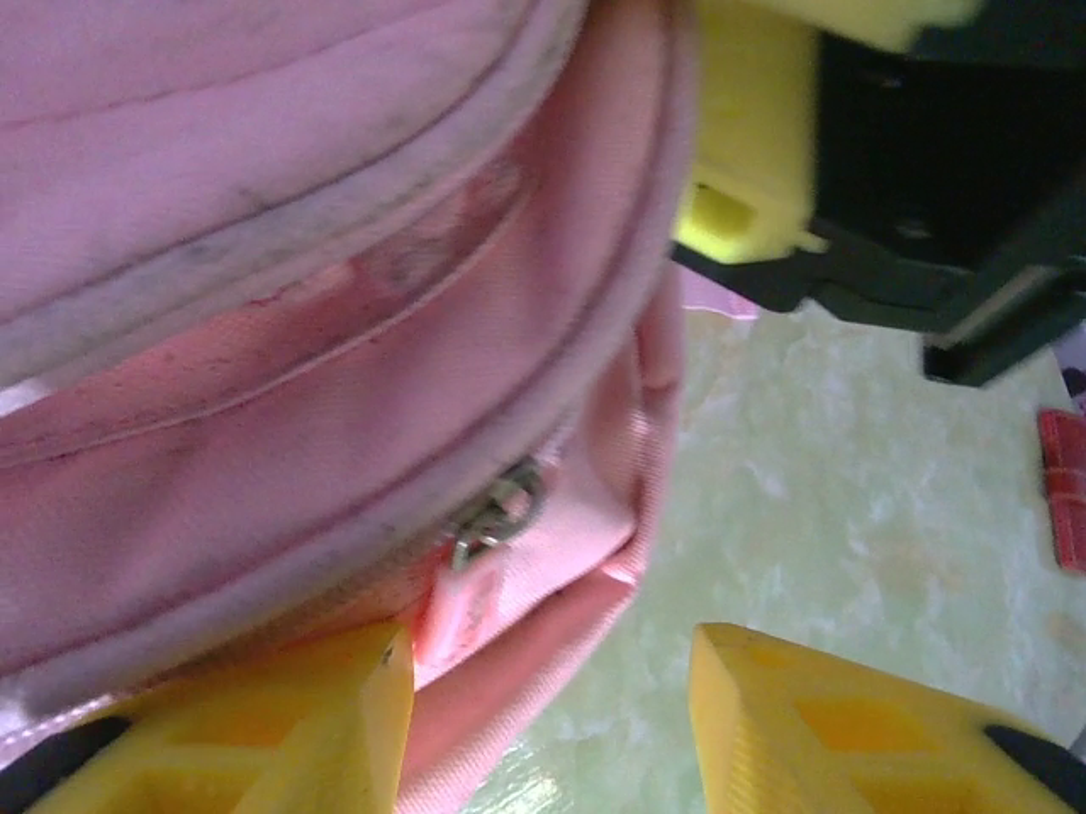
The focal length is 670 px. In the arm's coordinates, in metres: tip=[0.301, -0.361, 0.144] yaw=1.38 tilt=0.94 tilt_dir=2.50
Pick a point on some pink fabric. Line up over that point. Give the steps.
Pink fabric: at (306, 340)
Where the gripper would land: (336, 611)
Gap right in the image ~ -0.040 m
Gap up in the image ~ 0.028 m
Image right, in the arm's axes = (cos(yaw), sin(yaw)) = (cos(1.38), sin(1.38)) = (0.190, 0.982)
Image up, in the arm's axes = (-sin(yaw), cos(yaw)) = (-0.982, 0.190)
Move = gap right * image right + gap up * image up = -0.040 * (0.190, 0.982) + 0.028 * (-0.982, 0.190) = (-0.035, -0.034) m
New position = tip + move = (0.301, -0.361) + (-0.035, -0.034) = (0.266, -0.395) m
Length of the move = sqrt((-0.035)**2 + (-0.034)**2) = 0.049 m
Lined up already (within 0.02 m)? 0.049 >= 0.02, so no
